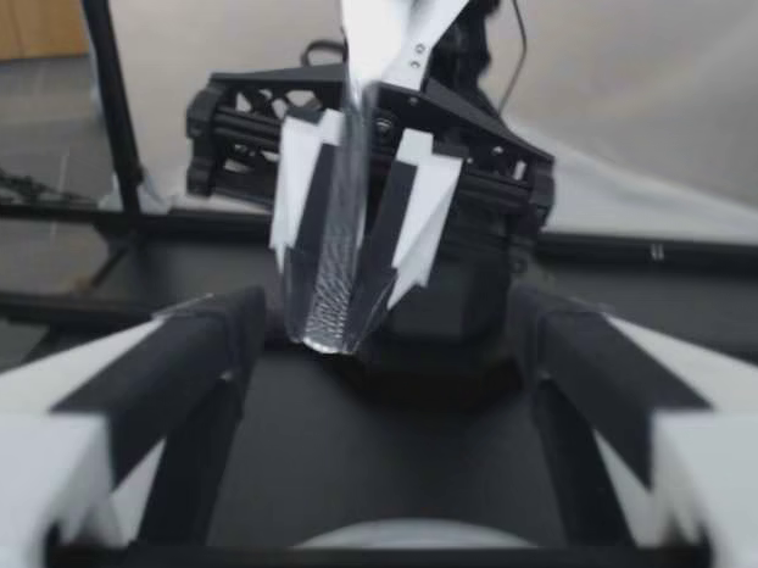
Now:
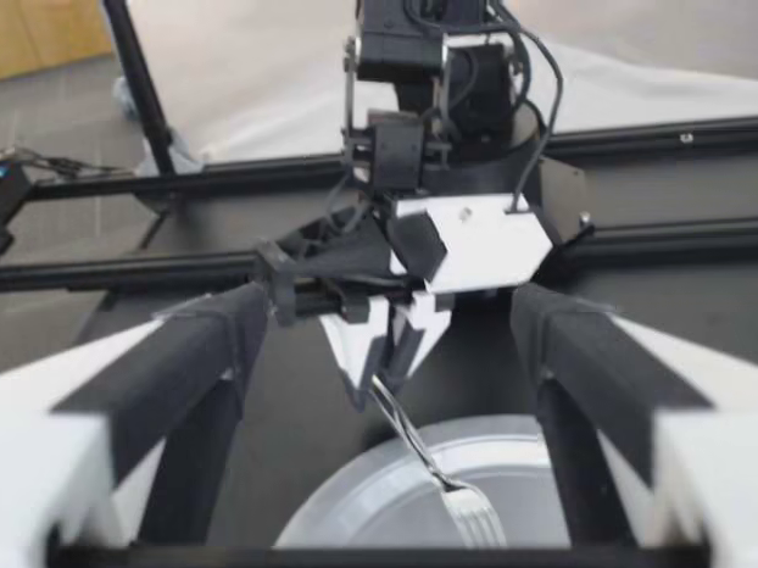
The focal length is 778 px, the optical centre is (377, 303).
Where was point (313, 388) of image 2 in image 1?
[250, 471]
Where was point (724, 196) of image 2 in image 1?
[686, 321]
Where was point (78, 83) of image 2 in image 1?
[57, 78]
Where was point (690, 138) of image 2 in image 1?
[660, 252]
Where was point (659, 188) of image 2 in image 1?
[624, 302]
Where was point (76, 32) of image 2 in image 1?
[63, 27]
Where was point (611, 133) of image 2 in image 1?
[583, 238]
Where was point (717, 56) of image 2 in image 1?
[693, 173]
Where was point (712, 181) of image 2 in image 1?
[676, 302]
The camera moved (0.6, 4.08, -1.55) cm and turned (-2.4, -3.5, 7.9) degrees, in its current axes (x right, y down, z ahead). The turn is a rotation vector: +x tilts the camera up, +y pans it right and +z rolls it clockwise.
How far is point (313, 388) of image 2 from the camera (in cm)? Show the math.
Same point in image 1: (250, 471)
Lens distortion: small
With the camera's turn undone = (250, 471) rotated by (2.4, 3.5, -7.9) degrees = (321, 449)
Shift in y = 449 - 388 = 61 px
Pixels from centre = 449 - 303 = 146 px
Depth = (focal length * move down - pixels from centre * move ahead) / shift = (778 * 4.08 - 146 * (-1.55)) / 61 = (3174.24 - (-226.3)) / 61 = 3400.54 / 61 = 55.7 cm
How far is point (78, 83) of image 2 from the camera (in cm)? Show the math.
Same point in image 1: (57, 78)
Lens distortion: small
With the camera's turn undone = (57, 78) rotated by (2.4, 3.5, -7.9) degrees = (78, 91)
Shift in y = 91 - 83 = 8 px, too small to triangulate
Estimated depth: about 335.3 cm
